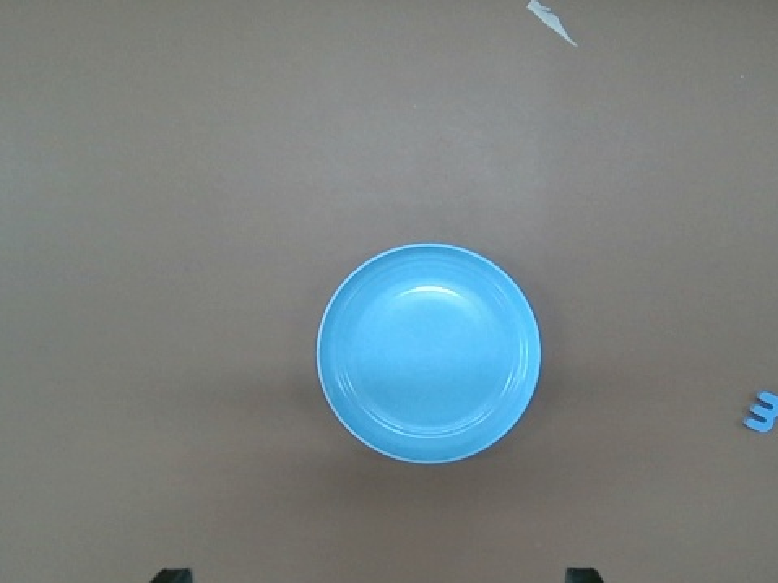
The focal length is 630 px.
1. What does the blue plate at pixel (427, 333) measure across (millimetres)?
I'd estimate 197 millimetres.
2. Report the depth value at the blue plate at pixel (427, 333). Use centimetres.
Around 57 centimetres.
